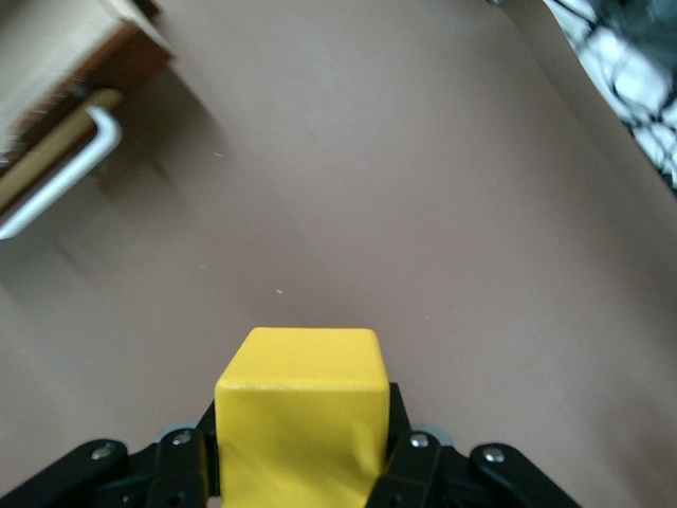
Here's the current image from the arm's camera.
I'd like the distance from the camera to the block at [302, 413]. [centimeters] 11.7 centimeters.
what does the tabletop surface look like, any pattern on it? it's a plain, smooth brownish-grey with a few tiny pale specks.
Between the handle at [63, 181] and the point at [249, 189], what's closest to the camera? The handle at [63, 181].
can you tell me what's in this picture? a black gripper holds a yellow block over a plain brownish surface, with a wooden object with a white handle-like bar at the upper left and some dark cables at the upper right.
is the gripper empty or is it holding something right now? it's holding something, with its black fingers on either side of a yellow block.
The point at [638, 366] closer than 90 centimeters to the lens? Reply YES or NO. YES.
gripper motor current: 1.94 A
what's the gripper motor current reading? 1.94 A
